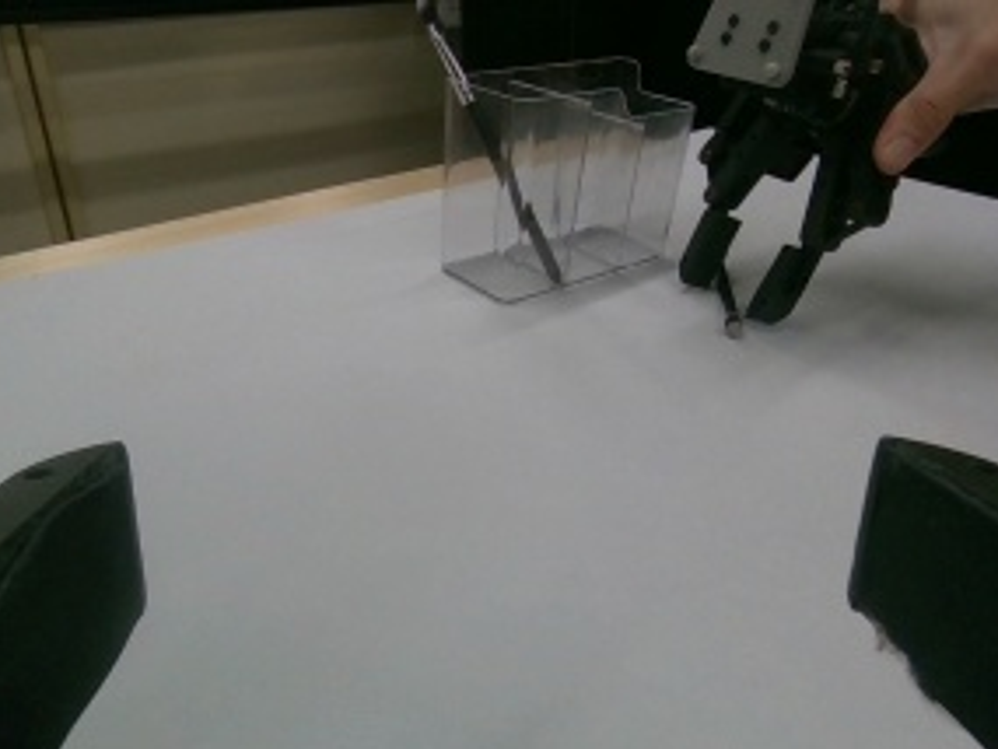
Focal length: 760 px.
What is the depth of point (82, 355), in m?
0.339
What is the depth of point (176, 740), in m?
0.187
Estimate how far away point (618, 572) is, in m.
0.238
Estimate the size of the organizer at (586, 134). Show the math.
Actual size ≈ 12.2 cm
Edges: (567, 64), (567, 285)
Apparent size = 285 - 64 = 221 px
